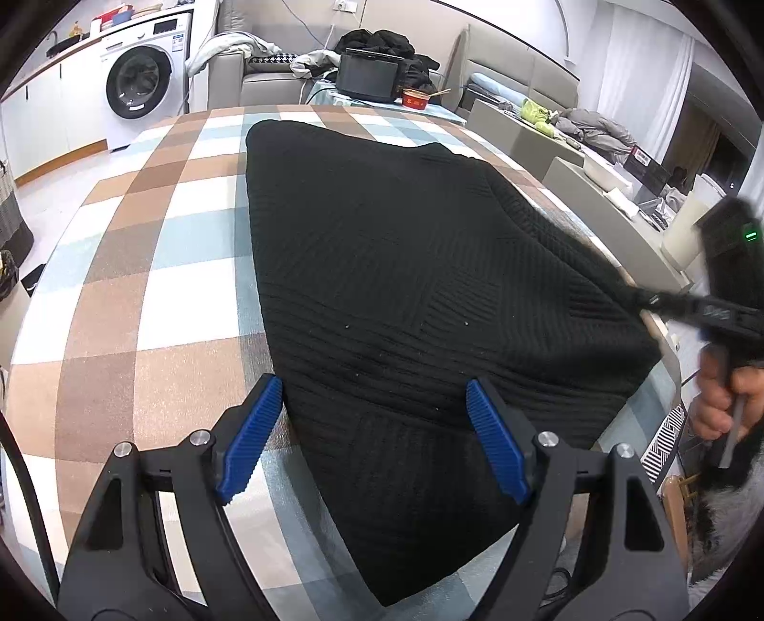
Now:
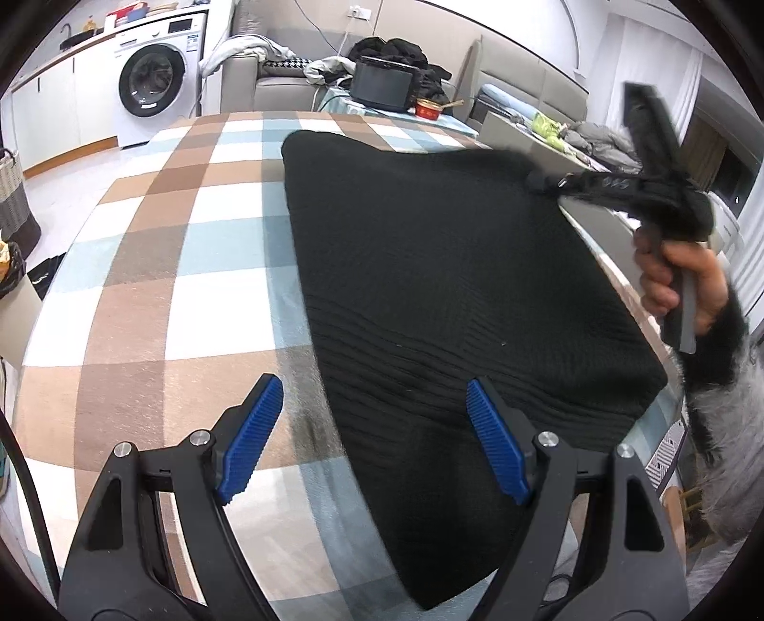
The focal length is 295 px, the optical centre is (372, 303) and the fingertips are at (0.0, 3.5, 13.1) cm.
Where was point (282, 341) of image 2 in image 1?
[246, 328]
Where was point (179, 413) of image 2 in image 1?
[148, 403]
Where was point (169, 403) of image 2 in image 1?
[139, 393]
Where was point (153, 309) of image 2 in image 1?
[128, 303]
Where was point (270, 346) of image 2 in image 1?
[234, 333]
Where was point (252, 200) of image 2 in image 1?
[227, 192]
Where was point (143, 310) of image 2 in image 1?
[118, 304]
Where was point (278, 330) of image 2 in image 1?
[243, 317]
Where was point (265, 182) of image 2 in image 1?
[240, 174]
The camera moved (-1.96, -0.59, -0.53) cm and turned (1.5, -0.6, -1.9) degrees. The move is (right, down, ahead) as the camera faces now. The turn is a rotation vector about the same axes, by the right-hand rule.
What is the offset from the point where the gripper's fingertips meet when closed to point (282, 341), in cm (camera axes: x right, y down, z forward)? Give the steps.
In image 1: (246, 328)
Lens distortion: too large to triangulate
Depth ~ 17.0 cm
Right of the camera ~ -5.4 cm
Down from the camera ~ 2.3 cm
Offset = (right, down, depth) - fingertips = (-5.4, 2.3, 17.0) - (0.0, 3.5, 13.1) = (-5.4, -1.2, 3.9) cm
Is that point where the fingertips would close? no
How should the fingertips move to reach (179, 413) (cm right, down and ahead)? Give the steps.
In image 1: (148, 403)
Lens distortion: too large to triangulate
Depth ~ 12.4 cm
Right of the camera ~ -10.2 cm
Down from the camera ~ 5.8 cm
Offset = (right, down, depth) - fingertips = (-10.2, 5.8, 12.4) - (0.0, 3.5, 13.1) = (-10.2, 2.3, -0.7) cm
Is that point where the fingertips would close? no
